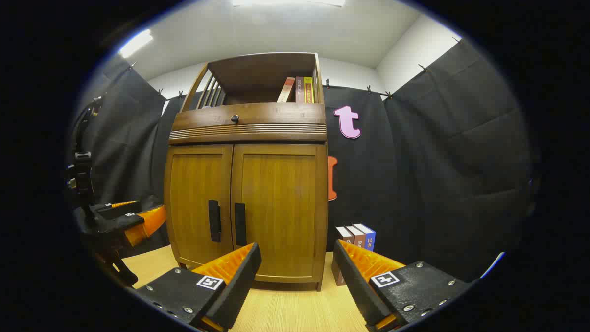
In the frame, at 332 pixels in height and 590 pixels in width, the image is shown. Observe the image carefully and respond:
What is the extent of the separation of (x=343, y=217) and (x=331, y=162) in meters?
0.402

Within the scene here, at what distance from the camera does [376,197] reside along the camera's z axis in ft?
3.045

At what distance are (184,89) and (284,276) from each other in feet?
6.345

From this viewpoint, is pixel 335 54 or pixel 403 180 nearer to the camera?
pixel 403 180

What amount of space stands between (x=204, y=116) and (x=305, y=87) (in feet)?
1.564

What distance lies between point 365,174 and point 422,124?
1.934ft

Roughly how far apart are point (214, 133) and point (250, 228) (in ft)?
1.187

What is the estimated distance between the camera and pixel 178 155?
446 mm

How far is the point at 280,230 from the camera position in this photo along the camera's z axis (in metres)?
0.422

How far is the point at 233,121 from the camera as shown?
1.488ft

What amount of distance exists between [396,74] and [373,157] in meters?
1.551

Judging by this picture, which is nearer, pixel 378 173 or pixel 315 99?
pixel 315 99

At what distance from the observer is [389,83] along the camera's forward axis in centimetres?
151.8

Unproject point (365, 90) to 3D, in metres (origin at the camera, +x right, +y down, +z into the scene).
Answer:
(0.603, -0.727, 1.090)

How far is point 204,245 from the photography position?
0.410m

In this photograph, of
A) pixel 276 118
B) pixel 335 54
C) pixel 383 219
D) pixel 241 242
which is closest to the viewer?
pixel 241 242

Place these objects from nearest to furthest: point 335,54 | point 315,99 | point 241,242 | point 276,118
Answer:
point 241,242, point 276,118, point 315,99, point 335,54

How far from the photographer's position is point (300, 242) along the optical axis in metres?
0.415

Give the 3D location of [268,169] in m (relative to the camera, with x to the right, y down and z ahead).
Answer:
(-0.078, 0.010, 0.452)

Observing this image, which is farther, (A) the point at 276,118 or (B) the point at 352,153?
(B) the point at 352,153

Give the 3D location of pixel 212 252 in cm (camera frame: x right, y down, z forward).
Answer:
(-28.4, 33.9, 40.8)

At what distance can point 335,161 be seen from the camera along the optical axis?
972 mm

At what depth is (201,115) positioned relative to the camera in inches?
18.58
